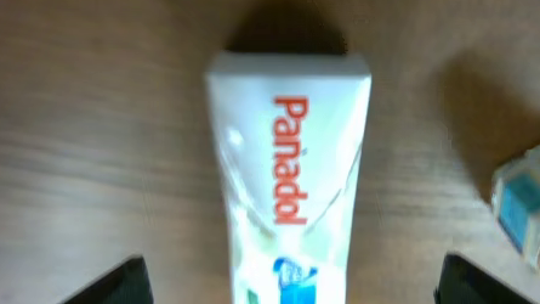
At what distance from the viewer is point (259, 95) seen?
0.120m

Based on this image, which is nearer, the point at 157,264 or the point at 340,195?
the point at 340,195

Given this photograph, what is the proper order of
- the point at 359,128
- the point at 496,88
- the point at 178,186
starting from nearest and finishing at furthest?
the point at 359,128 → the point at 496,88 → the point at 178,186

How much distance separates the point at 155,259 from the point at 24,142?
78mm

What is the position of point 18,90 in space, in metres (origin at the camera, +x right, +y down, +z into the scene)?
(-0.095, -0.024, 0.156)

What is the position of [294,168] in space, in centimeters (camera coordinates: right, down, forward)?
(0.8, 0.5, 12.9)

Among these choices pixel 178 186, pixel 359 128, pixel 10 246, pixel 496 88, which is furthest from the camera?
pixel 10 246

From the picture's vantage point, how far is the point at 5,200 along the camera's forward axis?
0.599 ft

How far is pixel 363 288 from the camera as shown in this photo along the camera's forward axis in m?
0.203

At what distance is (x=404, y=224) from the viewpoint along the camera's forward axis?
0.181 m

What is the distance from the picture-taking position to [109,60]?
0.148 meters

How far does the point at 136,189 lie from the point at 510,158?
16.2cm

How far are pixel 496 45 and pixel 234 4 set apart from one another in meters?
0.097

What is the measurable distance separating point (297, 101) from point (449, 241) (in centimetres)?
11.8

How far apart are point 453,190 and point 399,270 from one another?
0.052 metres

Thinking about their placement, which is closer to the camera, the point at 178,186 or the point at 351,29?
the point at 351,29

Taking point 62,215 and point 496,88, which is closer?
point 496,88

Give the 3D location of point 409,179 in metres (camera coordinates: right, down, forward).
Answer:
(0.061, 0.012, 0.168)

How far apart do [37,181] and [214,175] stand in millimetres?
77

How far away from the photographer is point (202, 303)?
0.213 meters

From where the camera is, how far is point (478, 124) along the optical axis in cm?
15.4

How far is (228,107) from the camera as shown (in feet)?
0.411

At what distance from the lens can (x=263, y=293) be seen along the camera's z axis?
0.160m
